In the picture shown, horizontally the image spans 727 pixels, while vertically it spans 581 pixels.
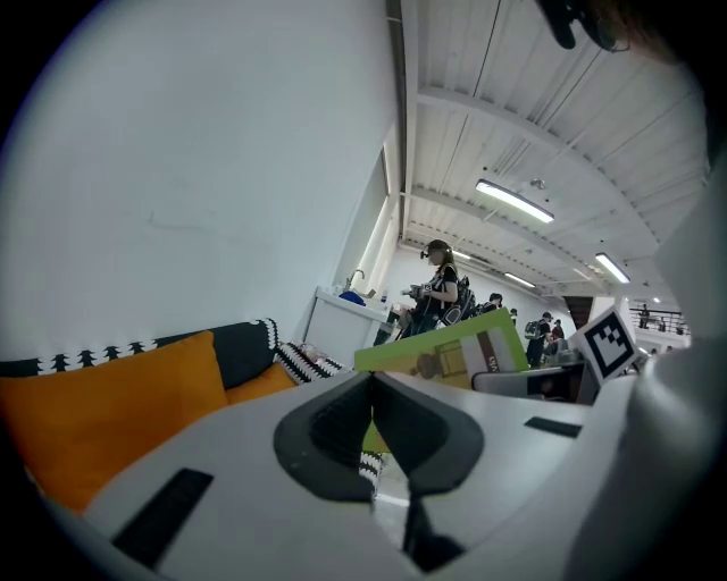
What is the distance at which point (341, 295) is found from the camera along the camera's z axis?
1233mm

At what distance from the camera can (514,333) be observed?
0.574 ft

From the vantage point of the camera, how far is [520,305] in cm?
437.0

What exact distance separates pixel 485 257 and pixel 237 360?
563.2 centimetres

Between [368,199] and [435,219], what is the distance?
270.5 centimetres

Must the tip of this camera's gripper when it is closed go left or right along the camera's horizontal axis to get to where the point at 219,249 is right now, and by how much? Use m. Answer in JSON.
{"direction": "left", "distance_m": 0.469}

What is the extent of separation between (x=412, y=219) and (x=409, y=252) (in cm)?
96.3

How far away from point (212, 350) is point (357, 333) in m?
0.877

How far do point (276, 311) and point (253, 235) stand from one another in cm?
41.2

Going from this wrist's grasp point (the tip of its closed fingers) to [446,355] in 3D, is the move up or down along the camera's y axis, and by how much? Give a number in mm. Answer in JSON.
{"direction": "down", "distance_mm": 34}

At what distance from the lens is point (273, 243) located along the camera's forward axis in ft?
2.139

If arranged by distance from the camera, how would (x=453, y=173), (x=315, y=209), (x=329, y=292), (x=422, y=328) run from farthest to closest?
(x=453, y=173) → (x=422, y=328) → (x=329, y=292) → (x=315, y=209)

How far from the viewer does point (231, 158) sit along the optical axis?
342 mm

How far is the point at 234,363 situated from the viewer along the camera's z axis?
0.472 m

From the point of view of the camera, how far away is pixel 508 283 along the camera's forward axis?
4.479 m

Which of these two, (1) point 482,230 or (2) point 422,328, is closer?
(2) point 422,328

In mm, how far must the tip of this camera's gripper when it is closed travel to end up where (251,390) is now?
609

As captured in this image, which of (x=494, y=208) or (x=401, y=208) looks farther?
(x=401, y=208)

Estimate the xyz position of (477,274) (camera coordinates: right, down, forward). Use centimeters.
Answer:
(335.0, -53.9, 472.3)

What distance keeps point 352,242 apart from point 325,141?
1523 millimetres

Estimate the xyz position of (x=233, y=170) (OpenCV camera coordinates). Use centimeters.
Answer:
(-40.0, -36.0, 36.8)

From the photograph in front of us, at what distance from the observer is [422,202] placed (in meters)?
3.587

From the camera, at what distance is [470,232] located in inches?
156.64

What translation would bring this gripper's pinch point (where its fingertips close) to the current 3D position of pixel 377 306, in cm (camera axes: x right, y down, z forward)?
(8.3, 9.3, 150.4)

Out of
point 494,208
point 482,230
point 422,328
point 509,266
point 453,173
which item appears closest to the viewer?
point 422,328

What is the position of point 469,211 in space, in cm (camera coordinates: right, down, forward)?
(201.0, -158.8, 293.0)

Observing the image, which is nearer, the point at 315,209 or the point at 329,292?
the point at 315,209
